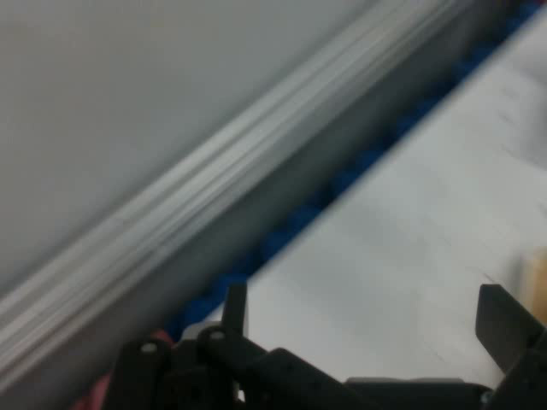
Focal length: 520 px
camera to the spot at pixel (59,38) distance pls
About 0.369 metres.
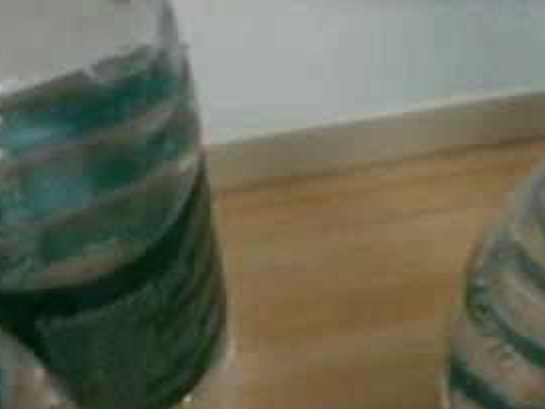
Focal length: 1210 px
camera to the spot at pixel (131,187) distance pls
About 0.209 metres.
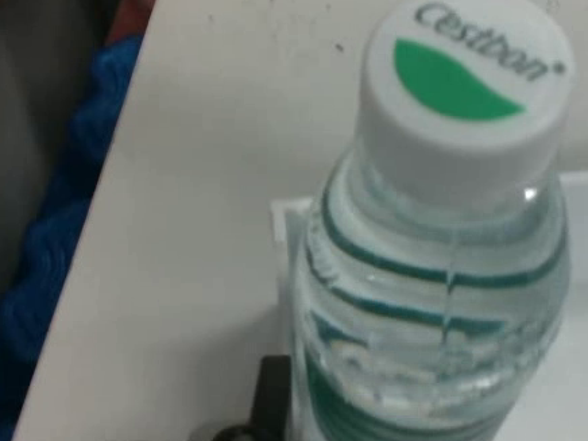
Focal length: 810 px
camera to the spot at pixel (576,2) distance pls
About 0.401 metres.
